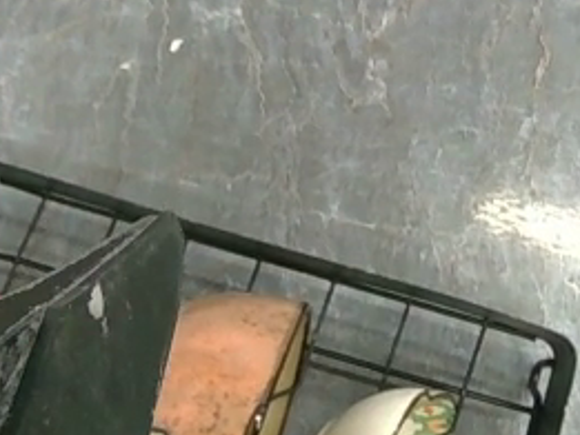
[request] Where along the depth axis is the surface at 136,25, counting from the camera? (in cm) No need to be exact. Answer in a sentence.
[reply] The surface at 136,25 has a depth from the camera of 46 centimeters.
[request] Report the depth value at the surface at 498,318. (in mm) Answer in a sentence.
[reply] The surface at 498,318 is at a depth of 368 millimeters.
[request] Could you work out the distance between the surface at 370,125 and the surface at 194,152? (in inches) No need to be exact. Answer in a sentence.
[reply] Measured in 3D, the distance from the surface at 370,125 to the surface at 194,152 is 3 inches.
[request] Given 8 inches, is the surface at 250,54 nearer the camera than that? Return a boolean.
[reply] false
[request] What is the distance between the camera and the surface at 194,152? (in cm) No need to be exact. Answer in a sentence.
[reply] The surface at 194,152 sits 45 centimeters from the camera.
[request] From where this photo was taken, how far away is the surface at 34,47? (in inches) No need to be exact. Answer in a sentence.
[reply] The surface at 34,47 sits 18 inches from the camera.
